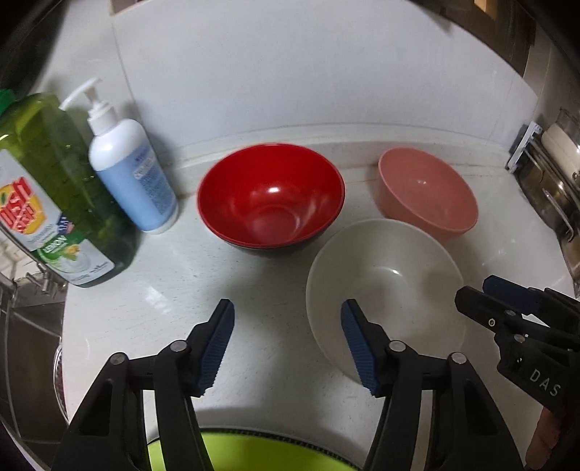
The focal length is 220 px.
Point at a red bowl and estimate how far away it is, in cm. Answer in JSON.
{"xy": [270, 207], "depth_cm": 22.2}
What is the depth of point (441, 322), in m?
0.143
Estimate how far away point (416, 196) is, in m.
0.235
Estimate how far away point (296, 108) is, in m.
0.211
